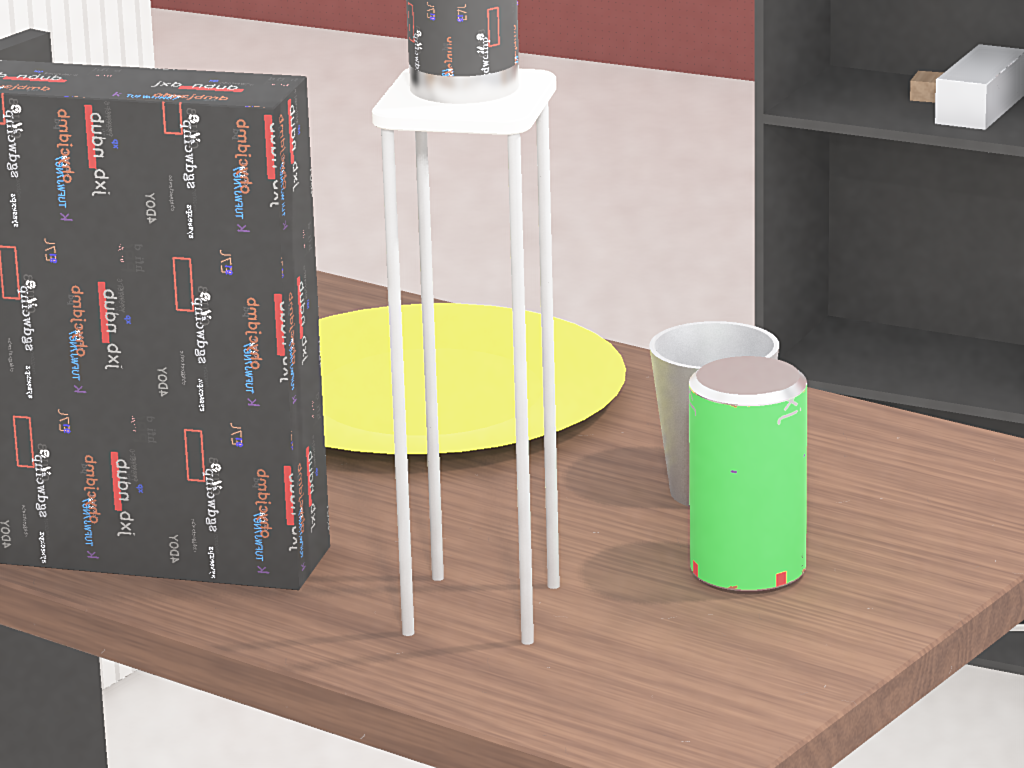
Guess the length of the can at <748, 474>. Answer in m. roughly 0.13m
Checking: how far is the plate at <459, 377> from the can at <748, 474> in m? roughly 0.38m
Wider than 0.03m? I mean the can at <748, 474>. yes
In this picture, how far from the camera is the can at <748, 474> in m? roughly 1.97m
